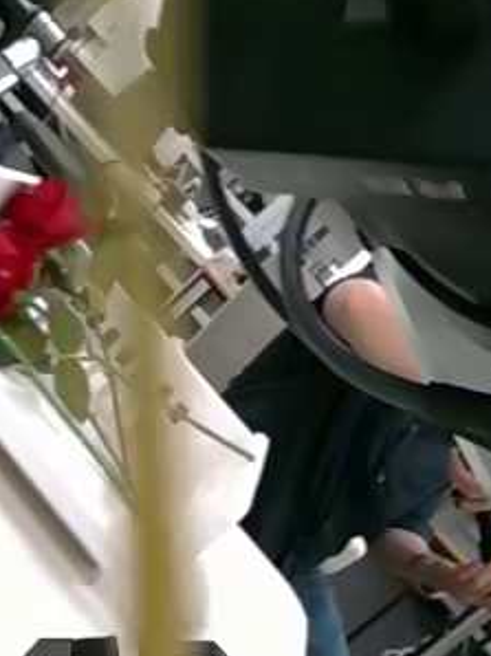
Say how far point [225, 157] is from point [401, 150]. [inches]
1.0 inches
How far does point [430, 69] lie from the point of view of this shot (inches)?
4.2 inches
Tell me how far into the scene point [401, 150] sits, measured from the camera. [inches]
4.2 inches
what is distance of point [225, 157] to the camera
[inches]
4.8 inches
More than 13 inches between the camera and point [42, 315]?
yes
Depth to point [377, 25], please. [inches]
4.2 inches
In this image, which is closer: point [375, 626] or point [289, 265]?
point [289, 265]
